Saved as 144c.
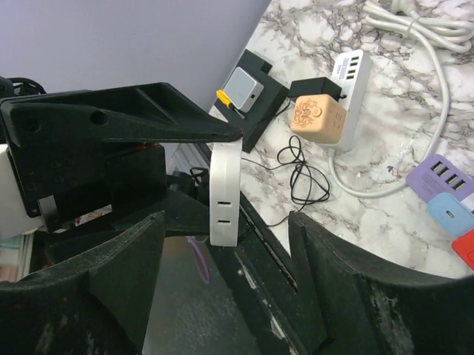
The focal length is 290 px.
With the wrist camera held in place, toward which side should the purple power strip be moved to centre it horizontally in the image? left
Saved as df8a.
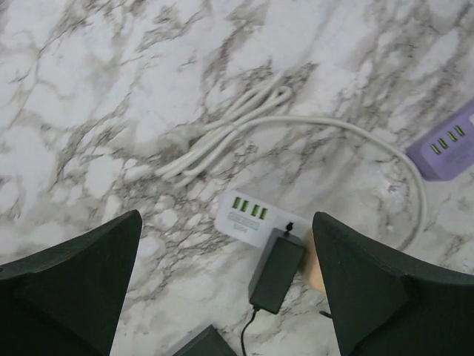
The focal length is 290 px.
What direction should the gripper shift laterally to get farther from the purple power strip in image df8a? left
